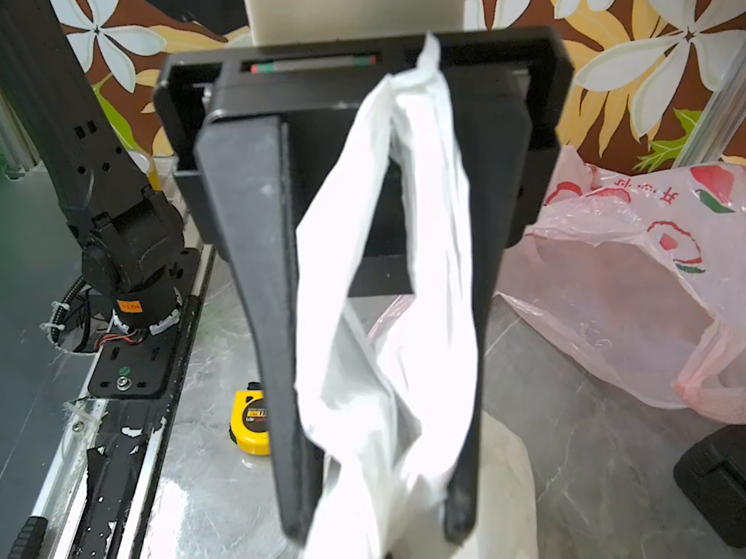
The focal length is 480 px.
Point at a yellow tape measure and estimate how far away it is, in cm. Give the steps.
Position in the image: (248, 431)
Edge pixels: (245, 390), (250, 453)
Size in pixels = √((250 - 245)² + (453 - 390)²) = 63 px
Real size ≈ 5.5 cm
Depth = focal length · real size / size in pixels = 480 · 5.5 / 63 = 41.9 cm
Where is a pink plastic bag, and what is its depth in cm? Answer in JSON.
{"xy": [690, 253], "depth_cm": 44.0}
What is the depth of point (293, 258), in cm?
9.5
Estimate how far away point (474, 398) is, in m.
0.083
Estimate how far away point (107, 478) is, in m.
0.425
